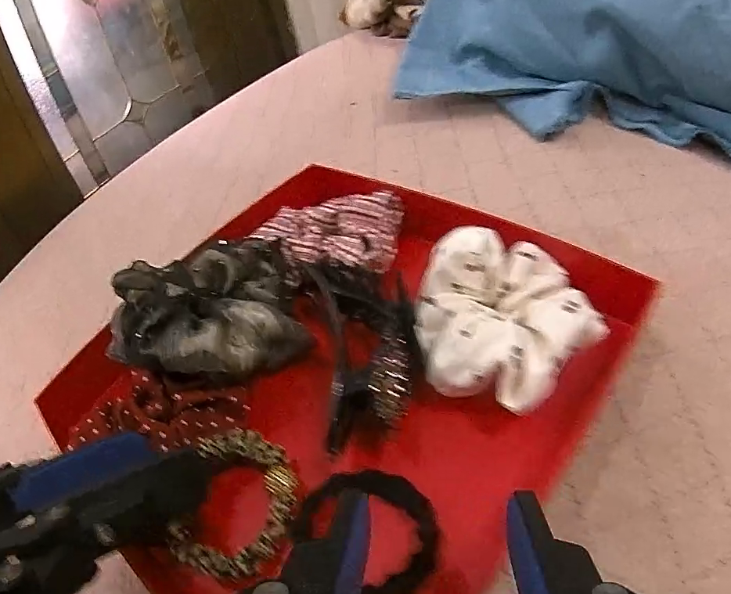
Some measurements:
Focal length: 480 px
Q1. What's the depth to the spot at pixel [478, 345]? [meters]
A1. ~0.186 m

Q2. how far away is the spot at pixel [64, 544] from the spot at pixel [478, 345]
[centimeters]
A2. ~15.8 cm

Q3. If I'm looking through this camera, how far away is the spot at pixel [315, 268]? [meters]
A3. ~0.238 m

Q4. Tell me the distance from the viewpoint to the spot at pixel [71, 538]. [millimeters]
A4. ~85 mm

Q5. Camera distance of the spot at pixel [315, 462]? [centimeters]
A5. ~19.8 cm

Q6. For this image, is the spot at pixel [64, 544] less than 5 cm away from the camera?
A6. no

